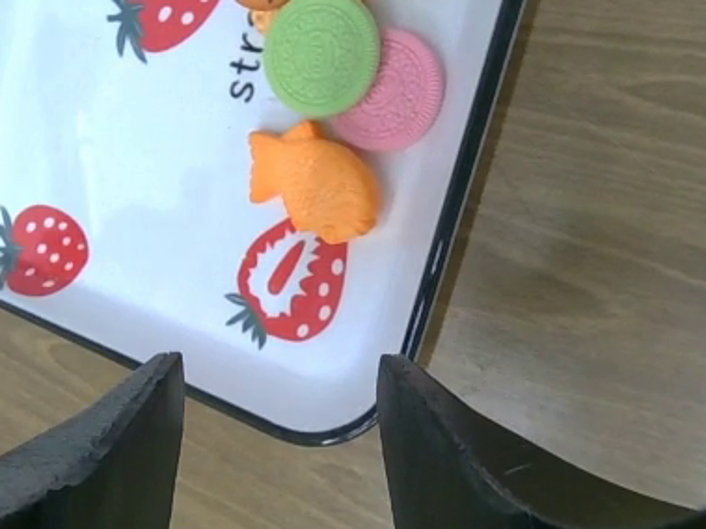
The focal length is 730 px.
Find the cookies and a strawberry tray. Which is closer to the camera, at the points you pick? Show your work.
Cookies: at (323, 49), depth ≈ 25.9 cm
Strawberry tray: at (105, 174), depth ≈ 33.5 cm
Compare the depths: 25.9 < 33.5
Answer: cookies
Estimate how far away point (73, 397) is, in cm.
35.7
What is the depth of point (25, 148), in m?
0.36
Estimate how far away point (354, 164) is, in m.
0.26
